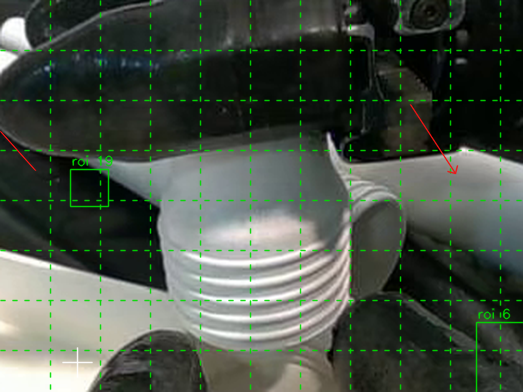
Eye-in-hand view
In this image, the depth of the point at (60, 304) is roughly 197 mm.
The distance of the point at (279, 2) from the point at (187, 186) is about 37 mm.
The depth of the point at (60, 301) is 197 mm.
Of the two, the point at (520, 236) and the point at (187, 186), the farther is the point at (520, 236).
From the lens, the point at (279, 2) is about 103 mm away.
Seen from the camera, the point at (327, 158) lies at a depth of 127 mm.
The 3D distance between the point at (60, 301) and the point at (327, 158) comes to 109 mm.
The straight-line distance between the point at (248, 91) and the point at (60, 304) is 120 mm.
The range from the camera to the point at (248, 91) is 105 mm.
